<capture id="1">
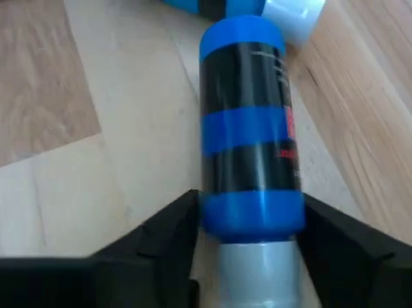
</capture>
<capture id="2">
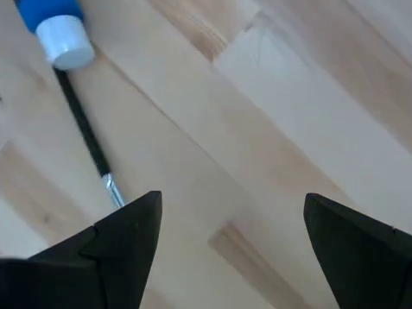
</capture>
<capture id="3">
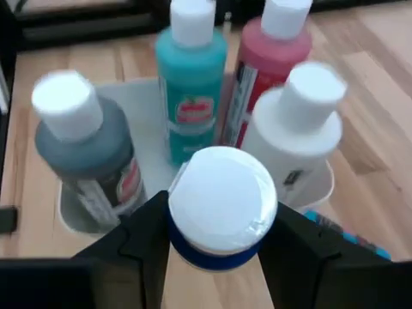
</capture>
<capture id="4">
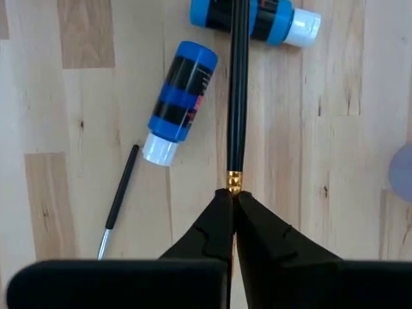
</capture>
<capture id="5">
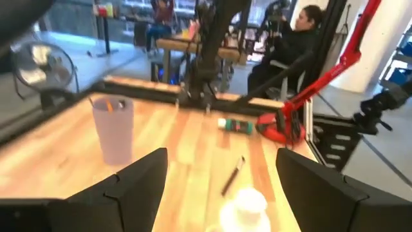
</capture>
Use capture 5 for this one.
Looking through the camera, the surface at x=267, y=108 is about 770 mm away.
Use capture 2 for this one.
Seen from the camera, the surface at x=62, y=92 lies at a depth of 193 mm.
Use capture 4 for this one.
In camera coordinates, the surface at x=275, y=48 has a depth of 243 mm.
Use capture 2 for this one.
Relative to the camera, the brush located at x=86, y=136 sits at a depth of 189 mm.
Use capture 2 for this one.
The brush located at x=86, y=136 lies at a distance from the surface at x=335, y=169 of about 162 mm.
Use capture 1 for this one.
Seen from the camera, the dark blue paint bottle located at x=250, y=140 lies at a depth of 80 mm.
